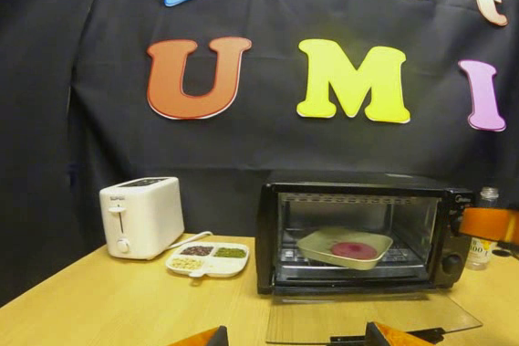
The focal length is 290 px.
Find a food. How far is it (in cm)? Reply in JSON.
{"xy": [347, 248], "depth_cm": 46.7}
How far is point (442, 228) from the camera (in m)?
0.398
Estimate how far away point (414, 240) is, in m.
0.482
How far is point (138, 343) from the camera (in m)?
0.269
